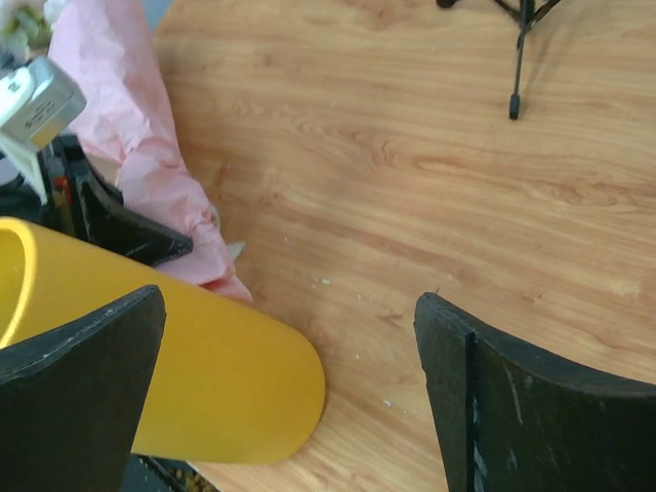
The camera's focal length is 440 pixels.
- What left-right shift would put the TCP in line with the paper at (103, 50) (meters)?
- Close to 0.205 m to the left.
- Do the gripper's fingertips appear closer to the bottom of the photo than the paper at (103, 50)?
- Yes.
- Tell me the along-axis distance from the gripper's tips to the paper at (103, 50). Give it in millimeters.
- The paper at (103, 50): 360 mm.
